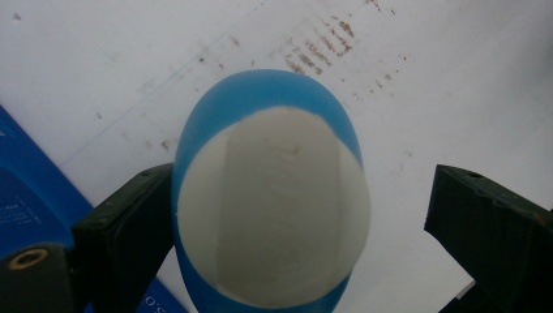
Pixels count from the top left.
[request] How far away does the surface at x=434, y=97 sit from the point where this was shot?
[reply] 24.5 centimeters
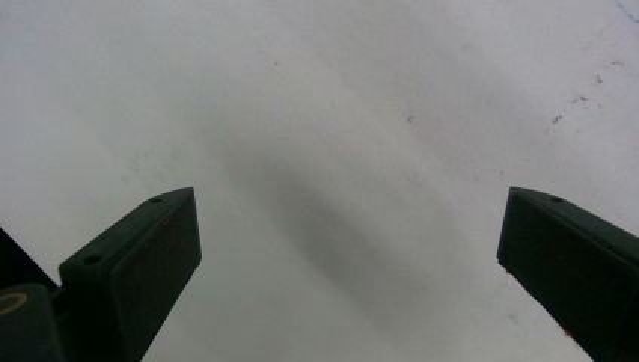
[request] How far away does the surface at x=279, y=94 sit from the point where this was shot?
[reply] 13.5 centimeters
